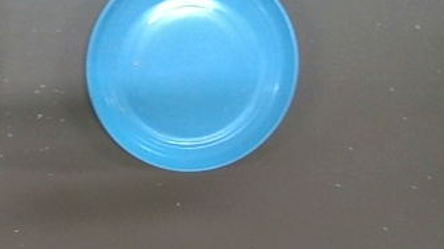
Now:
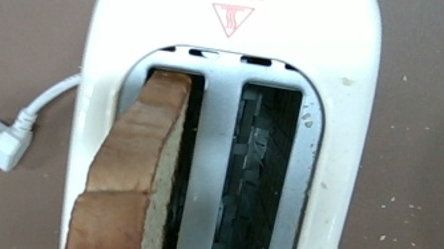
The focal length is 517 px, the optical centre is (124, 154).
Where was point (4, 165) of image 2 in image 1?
out of view
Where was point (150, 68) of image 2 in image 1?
out of view
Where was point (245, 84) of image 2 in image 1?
out of view
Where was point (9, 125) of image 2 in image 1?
out of view
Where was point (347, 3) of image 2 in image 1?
out of view
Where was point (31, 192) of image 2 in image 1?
out of view
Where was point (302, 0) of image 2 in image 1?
out of view
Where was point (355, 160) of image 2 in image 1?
out of view
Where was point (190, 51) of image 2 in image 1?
out of view
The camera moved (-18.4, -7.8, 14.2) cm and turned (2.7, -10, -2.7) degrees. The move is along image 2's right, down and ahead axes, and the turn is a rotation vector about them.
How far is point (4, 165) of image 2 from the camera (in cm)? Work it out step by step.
Same point in image 1: out of view, so can't triangulate
Depth by eye ≈ 39.4 cm
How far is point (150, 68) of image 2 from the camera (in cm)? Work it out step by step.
Same point in image 1: out of view, so can't triangulate
Depth by eye ≈ 22.7 cm
